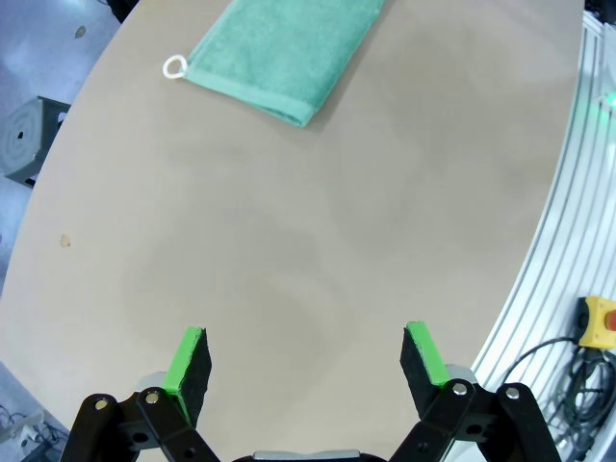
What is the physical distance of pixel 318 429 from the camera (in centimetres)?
33.7

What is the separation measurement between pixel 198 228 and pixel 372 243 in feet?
0.587

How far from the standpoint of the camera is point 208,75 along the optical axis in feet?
1.184

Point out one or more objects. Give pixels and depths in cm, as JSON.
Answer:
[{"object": "towel", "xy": [279, 48], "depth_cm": 35.7}, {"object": "yellow switch box", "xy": [597, 323], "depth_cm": 38.7}]

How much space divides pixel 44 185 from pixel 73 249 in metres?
0.107

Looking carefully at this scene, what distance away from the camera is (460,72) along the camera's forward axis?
344mm

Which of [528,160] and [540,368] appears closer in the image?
[528,160]

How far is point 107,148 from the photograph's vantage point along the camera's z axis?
368 millimetres

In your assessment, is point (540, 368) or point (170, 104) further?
point (540, 368)

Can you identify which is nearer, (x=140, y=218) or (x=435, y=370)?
(x=435, y=370)

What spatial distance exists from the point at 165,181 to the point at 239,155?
8.8 cm

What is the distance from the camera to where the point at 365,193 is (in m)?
0.345

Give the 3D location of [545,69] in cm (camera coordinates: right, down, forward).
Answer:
(30.3, -21.3, 33.6)

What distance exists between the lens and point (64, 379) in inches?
14.15

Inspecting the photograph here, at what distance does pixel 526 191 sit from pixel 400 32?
0.231 m

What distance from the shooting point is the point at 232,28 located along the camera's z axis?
0.362 m

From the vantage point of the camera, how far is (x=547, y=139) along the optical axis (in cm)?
33.3

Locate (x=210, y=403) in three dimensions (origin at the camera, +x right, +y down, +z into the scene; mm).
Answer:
(-107, 184, 346)
